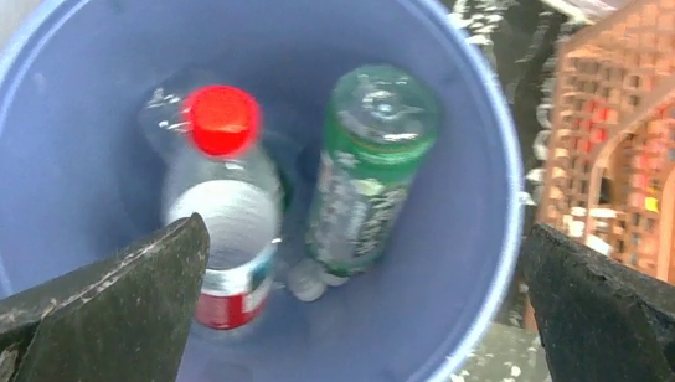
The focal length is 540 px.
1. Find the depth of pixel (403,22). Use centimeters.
27.5cm
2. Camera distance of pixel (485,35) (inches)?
22.5in
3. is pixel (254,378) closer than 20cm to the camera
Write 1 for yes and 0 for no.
0
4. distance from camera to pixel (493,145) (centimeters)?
26.7cm
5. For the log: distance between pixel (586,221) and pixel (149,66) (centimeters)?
39.6cm
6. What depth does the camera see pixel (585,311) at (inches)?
4.0in
